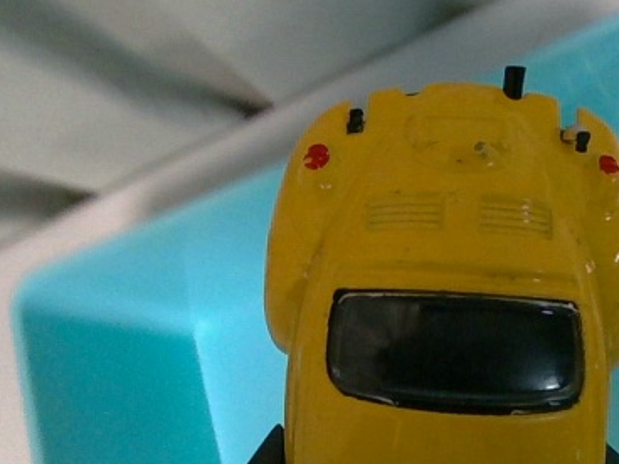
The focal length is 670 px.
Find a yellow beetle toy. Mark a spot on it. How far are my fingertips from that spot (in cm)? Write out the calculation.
Where the fingertips would meet: at (417, 433), depth ≈ 10.2 cm
Yellow beetle toy: at (446, 385), depth ≈ 6.9 cm
Forward = object depth − fingertip depth = 6.9 − 10.2 = -3.3 cm
Right of the fingertips ≈ 0.0 cm
Down from the fingertips ≈ -1.2 cm
Straight-line distance = √(forward² + right² + down²) = √((-3.3)² + 0.0² + (-1.2)²) = 3.5 cm
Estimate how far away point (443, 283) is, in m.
0.070
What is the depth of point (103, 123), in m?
0.272
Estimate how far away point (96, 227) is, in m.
0.351
